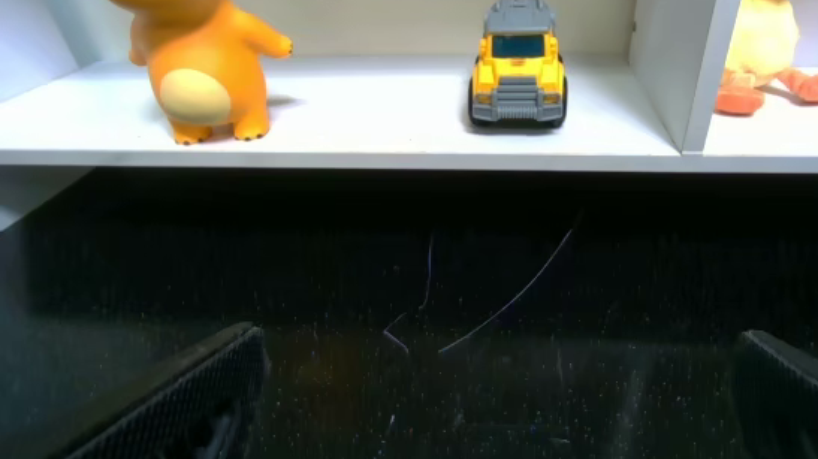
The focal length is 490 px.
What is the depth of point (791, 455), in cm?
7.9
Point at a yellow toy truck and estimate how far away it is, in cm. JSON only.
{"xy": [519, 82], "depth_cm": 29.3}
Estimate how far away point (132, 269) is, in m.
0.362
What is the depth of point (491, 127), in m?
0.317
